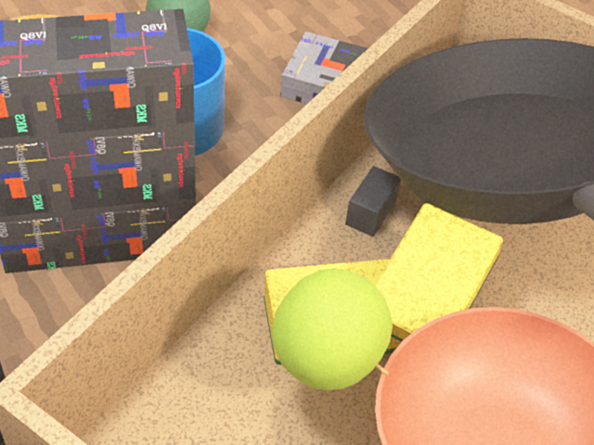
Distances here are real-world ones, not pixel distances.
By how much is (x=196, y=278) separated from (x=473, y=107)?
30.3cm

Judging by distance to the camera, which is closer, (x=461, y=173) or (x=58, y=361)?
(x=58, y=361)

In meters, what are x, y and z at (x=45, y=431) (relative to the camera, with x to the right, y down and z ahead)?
(-0.150, 0.125, 0.554)

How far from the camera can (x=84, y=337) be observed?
60.6 cm

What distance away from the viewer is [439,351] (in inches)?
26.35

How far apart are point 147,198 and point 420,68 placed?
276mm

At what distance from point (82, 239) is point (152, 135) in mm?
127

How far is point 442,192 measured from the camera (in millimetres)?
690

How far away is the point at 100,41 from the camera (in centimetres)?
64.5

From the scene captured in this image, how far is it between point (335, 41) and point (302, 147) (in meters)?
0.232

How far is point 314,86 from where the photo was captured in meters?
0.908

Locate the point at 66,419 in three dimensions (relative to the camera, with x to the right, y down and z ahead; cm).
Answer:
(-16.0, 13.7, 64.4)

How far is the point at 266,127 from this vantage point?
0.904 m

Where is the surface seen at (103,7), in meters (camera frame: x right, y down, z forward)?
(-0.209, -0.232, 1.005)

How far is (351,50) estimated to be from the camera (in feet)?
3.086

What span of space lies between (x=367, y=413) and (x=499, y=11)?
41.7cm

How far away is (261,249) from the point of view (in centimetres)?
79.3

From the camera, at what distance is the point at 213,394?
71.0cm

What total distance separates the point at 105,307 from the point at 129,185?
13.4 centimetres
